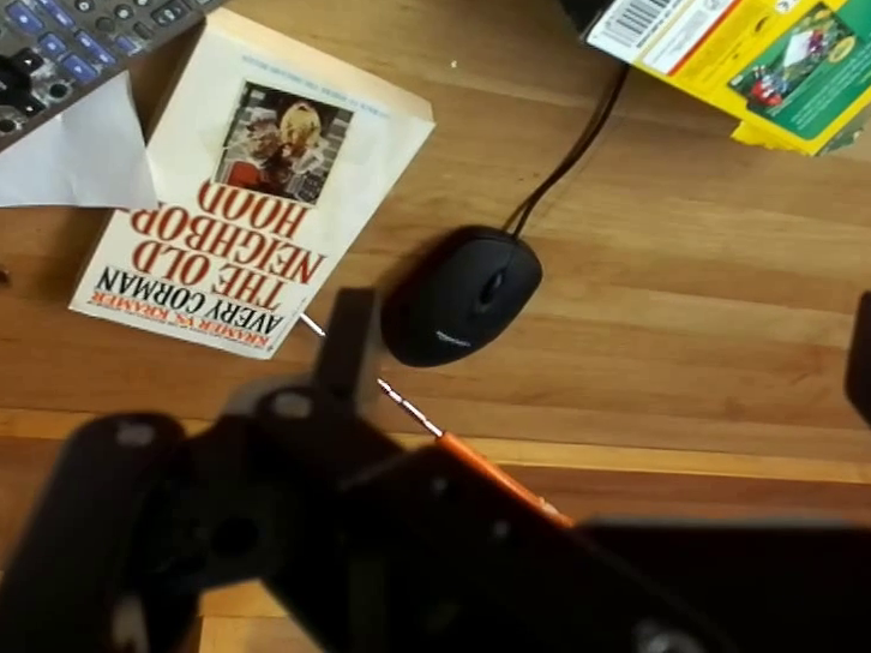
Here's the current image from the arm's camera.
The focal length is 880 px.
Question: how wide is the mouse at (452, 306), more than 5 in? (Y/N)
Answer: N.

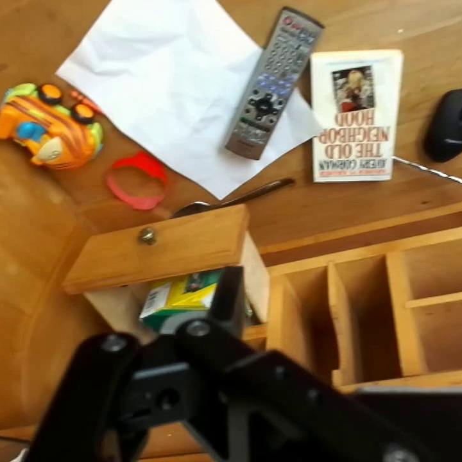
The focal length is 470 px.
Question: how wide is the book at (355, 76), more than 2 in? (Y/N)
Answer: Y.

